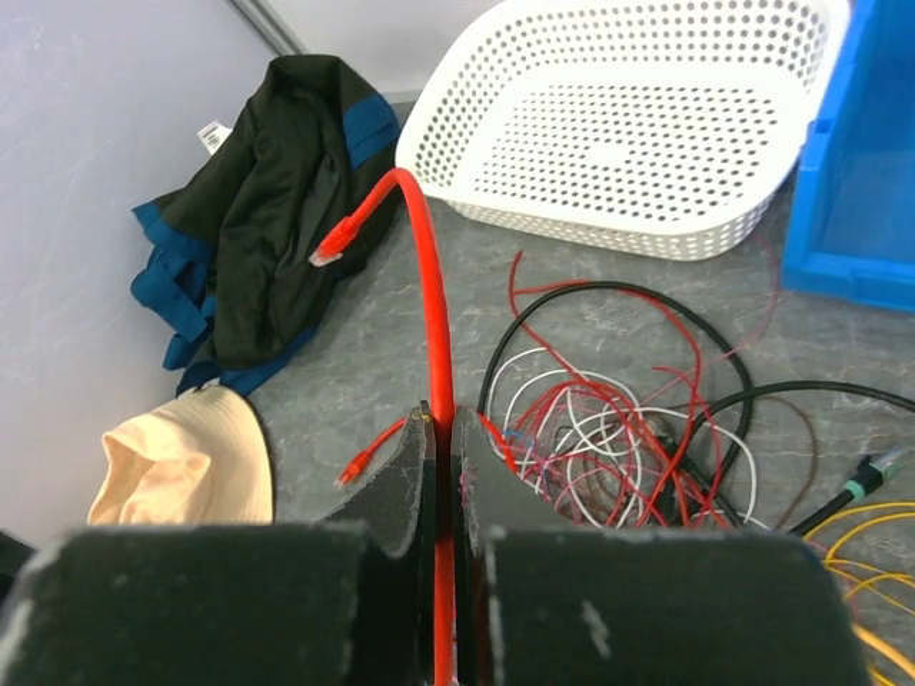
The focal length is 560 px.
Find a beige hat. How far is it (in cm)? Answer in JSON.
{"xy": [189, 463], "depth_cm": 55.0}
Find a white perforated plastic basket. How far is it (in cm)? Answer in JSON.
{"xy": [621, 125], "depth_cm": 54.0}
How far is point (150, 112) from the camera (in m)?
0.639
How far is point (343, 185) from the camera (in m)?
0.570
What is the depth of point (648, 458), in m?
0.399
